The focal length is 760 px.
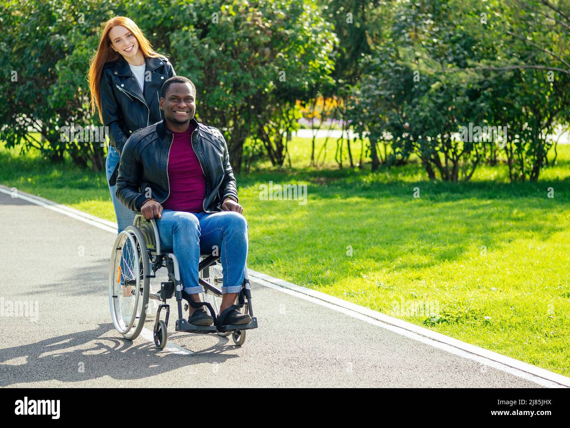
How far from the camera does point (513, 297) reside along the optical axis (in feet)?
19.4

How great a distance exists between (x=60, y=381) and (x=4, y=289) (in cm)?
239

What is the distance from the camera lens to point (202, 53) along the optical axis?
12692 mm

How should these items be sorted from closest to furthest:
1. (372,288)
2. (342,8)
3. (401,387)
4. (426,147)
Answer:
(401,387), (372,288), (426,147), (342,8)

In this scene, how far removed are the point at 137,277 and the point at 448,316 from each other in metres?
2.26

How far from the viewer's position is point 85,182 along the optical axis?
44.3 feet

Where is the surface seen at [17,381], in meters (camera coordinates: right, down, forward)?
(-1.50, 0.94, 4.26)

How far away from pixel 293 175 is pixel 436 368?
10.6 meters

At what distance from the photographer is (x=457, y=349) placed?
4839mm

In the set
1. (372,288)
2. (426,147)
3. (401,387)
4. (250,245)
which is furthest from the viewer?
(426,147)

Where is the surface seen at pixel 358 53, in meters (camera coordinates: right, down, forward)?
(1.52, -3.29, 15.64)

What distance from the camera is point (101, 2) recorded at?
13.8 metres

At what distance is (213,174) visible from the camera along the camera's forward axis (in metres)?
5.04

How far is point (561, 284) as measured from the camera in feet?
20.8

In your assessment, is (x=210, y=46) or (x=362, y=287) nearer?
(x=362, y=287)

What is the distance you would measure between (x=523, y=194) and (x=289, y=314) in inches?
275

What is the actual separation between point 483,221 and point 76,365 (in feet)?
19.6

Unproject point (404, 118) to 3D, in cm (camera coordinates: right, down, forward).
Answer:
(199, -159, 1268)

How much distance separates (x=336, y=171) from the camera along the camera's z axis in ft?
51.0

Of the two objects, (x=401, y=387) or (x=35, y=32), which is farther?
(x=35, y=32)

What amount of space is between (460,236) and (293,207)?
298 cm

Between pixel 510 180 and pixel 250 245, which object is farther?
pixel 510 180

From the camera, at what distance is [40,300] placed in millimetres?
6081
